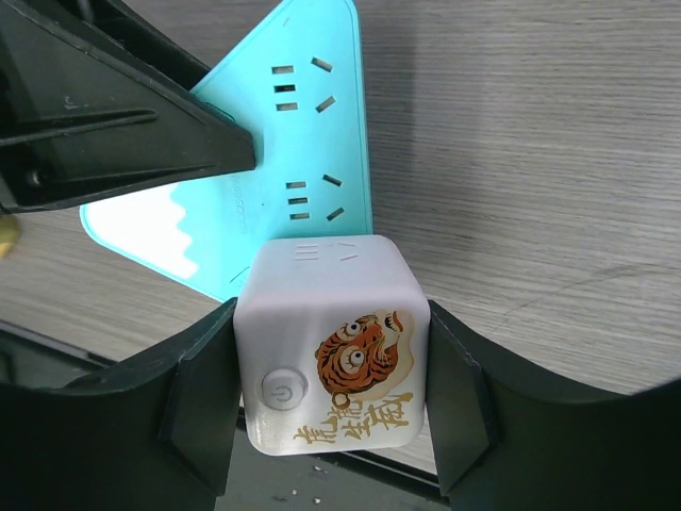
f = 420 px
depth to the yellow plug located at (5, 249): 0.349 meters
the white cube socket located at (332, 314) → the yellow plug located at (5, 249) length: 0.368 meters
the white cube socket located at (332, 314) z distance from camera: 0.113 meters
